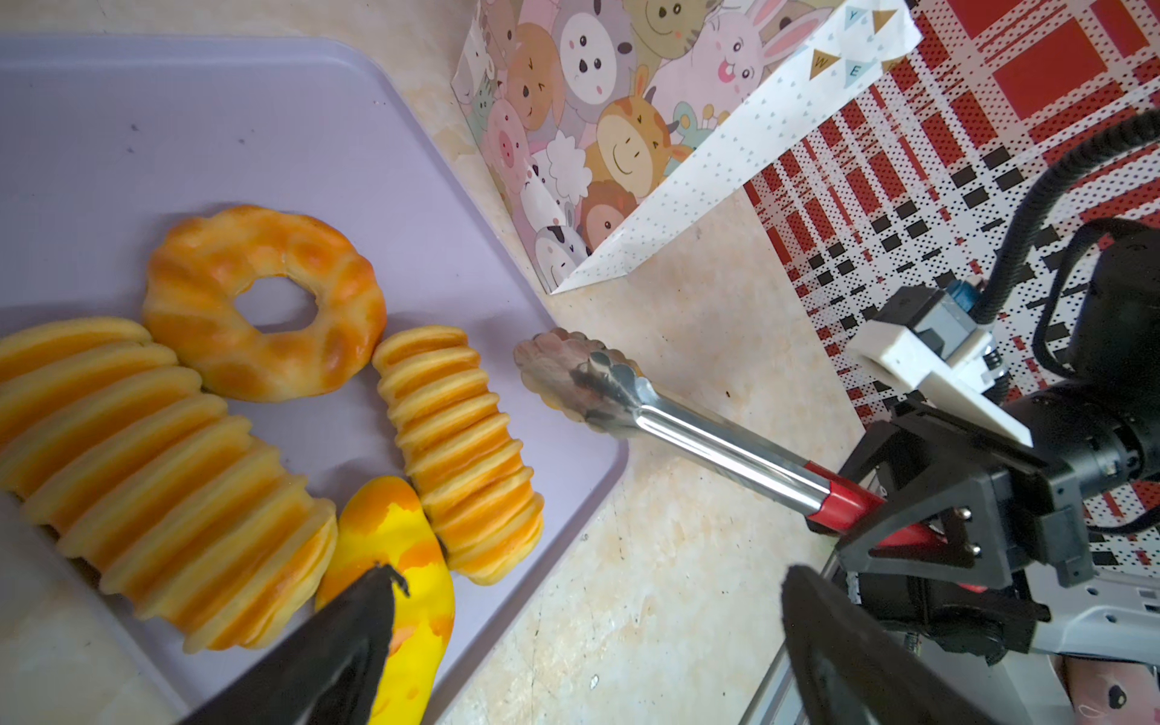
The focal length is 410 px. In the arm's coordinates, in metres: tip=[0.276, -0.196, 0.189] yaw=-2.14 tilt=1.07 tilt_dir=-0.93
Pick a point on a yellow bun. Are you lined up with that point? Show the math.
Yellow bun: at (219, 252)
Going straight down, the gripper lands at: (425, 596)
Error right in the image ≈ -0.126 m
Error up in the image ≈ 0.143 m
Image right, in the arm's axes = (cos(yaw), sin(yaw)) = (cos(-2.14), sin(-2.14)) = (-0.539, -0.842)
Image up, in the arm's axes = (-sin(yaw), cos(yaw)) = (0.842, -0.539)
Move = error right * image right + error up * image up = -0.126 * (-0.539, -0.842) + 0.143 * (0.842, -0.539) = (0.188, 0.029) m
Goal = tip + move = (0.276, -0.196) + (0.188, 0.029) = (0.464, -0.167) m
Length of the move = sqrt(0.188^2 + 0.029^2) = 0.190 m
Lined up (within 0.02 m)? 0.190 >= 0.02, so no
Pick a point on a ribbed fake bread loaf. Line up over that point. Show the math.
Ribbed fake bread loaf: at (469, 474)
Going straight down, the gripper lands at: (425, 596)
Error right in the image ≈ 0.012 m
Error up in the image ≈ 0.055 m
Image right, in the arm's axes = (cos(yaw), sin(yaw)) = (cos(-2.14), sin(-2.14)) = (-0.539, -0.842)
Image up, in the arm's axes = (-sin(yaw), cos(yaw)) = (0.842, -0.539)
Move = error right * image right + error up * image up = 0.012 * (-0.539, -0.842) + 0.055 * (0.842, -0.539) = (0.040, -0.040) m
Goal = tip + move = (0.276, -0.196) + (0.040, -0.040) = (0.316, -0.236) m
Length of the move = sqrt(0.040^2 + (-0.040)^2) = 0.057 m
Already lined up (within 0.02 m)? 0.057 >= 0.02, so no
